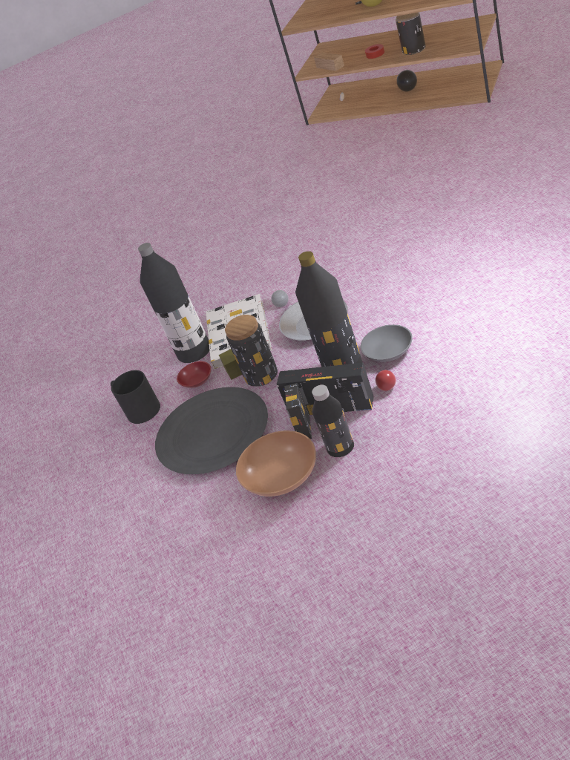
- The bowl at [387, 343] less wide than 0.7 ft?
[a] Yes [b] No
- a
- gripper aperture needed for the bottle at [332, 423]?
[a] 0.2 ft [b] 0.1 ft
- a
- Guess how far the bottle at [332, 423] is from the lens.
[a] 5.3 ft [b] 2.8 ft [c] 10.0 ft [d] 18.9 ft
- a
